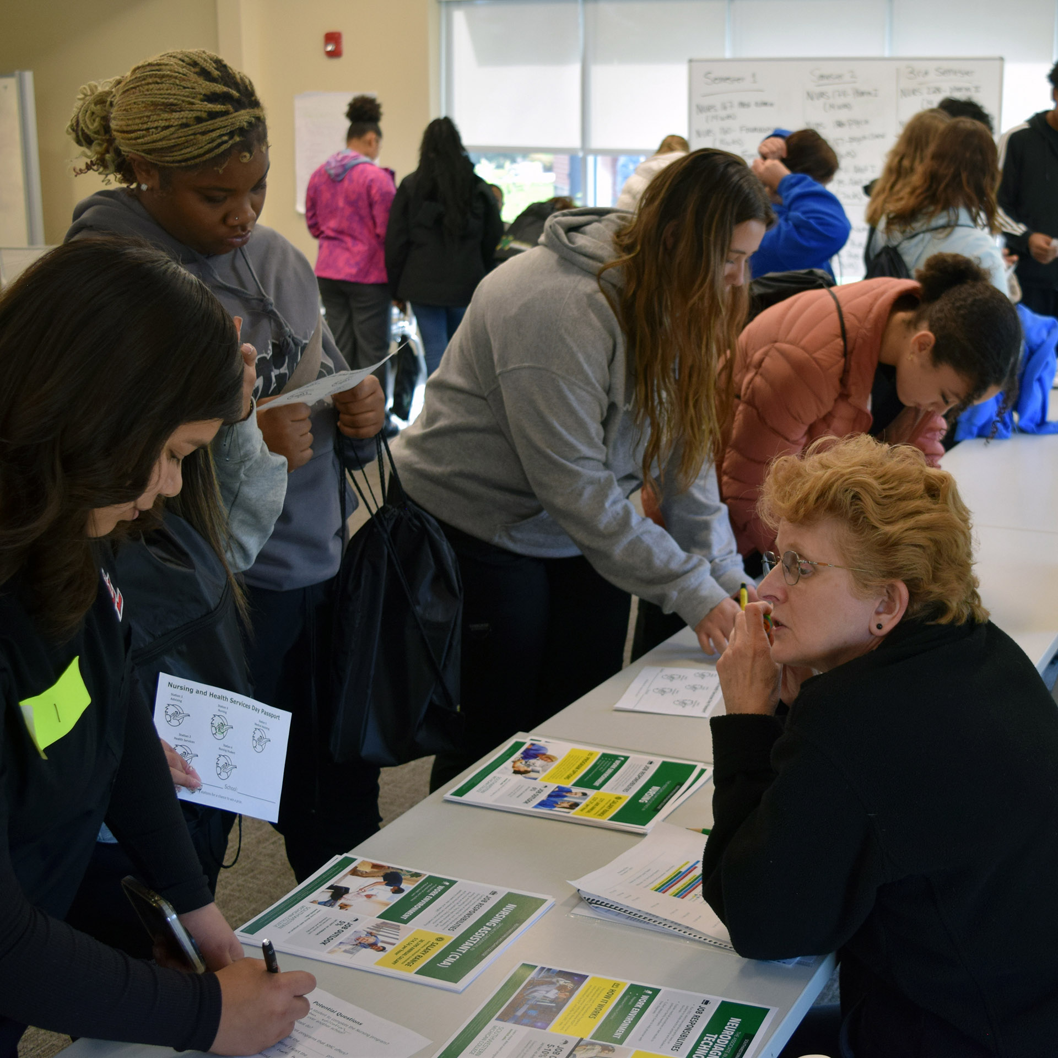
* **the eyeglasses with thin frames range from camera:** 1.84 meters
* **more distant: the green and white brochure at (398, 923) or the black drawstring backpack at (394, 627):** the black drawstring backpack
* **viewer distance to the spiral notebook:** 1.83 meters
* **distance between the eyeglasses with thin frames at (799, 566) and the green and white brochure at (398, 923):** 0.56 meters
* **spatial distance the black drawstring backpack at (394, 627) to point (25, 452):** 0.93 meters
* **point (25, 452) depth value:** 1.45 meters
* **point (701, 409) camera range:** 2.43 meters
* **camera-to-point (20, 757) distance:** 1.51 meters
